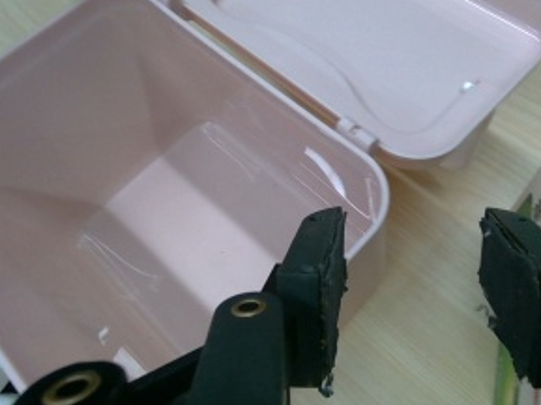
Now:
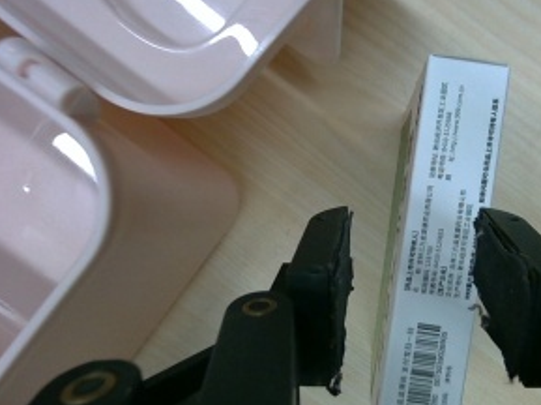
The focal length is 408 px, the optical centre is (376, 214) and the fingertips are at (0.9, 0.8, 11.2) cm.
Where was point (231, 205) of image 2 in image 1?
[381, 268]
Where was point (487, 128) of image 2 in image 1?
out of view
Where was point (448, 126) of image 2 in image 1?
out of view
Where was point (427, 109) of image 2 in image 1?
out of view
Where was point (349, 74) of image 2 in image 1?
[466, 182]
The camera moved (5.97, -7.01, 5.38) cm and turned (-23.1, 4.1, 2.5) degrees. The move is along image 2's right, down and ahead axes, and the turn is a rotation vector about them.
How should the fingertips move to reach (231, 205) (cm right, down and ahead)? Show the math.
Same point in image 1: (381, 268)
Lens distortion: small
Without the rotation = (381, 268) rotated by (23.1, -4.1, -2.5) degrees = (350, 101)
Parallax in x = 350 - 231 = 119 px
Pixels from centre = 350 - 376 = -26 px
Depth = (focal length × move right - pixels from centre × move ahead) / parallax = (408 × 5.97 - (-26) × 5.38) / 119 = (2435.76 - (-139.88)) / 119 = 2575.64 / 119 = 21.6 cm
Right of the camera = (x - centre x) × depth / focal length = (231 - 376) × 21.6 / 408 = -7.7 cm
Down from the camera = (y - centre y) × depth / focal length = (205 - 214) × 21.6 / 408 = -0.5 cm
From the fingertips = (right, down, depth) - fingertips = (-7.7, -0.5, 21.6) - (0.9, 0.8, 11.2) = (-8.6, -1.3, 10.4) cm
If I closed now, would that point be between the fingertips? no
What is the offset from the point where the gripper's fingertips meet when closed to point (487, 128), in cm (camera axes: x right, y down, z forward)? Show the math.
Same point in image 1: out of view, so can't triangulate
Estimated depth ≈ 14.0 cm
Right of the camera = (x - centre x) × depth / focal length = (487 - 376) × 14.0 / 408 = 3.8 cm
Down from the camera = (y - centre y) × depth / focal length = (128 - 214) × 14.0 / 408 = -3.0 cm
From the fingertips = (right, down, depth) - fingertips = (3.8, -3.0, 14.0) - (0.9, 0.8, 11.2) = (2.9, -3.8, 2.8) cm
If I closed now, would that point be between the fingertips? no
